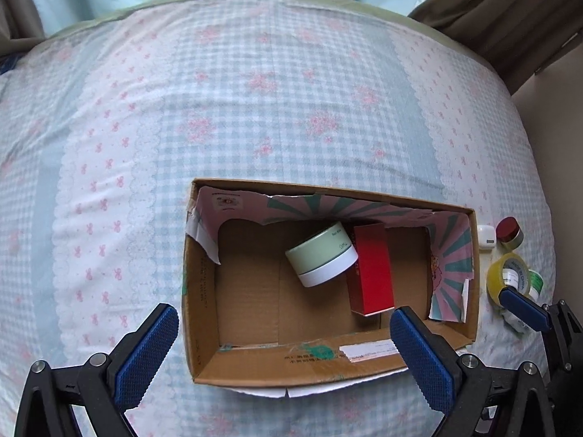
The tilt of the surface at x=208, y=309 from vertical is 6°.
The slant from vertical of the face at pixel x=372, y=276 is 90°.
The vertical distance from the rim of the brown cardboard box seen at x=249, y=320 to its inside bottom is 9.5 centimetres.
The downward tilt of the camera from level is 75°.
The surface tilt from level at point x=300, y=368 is 82°.
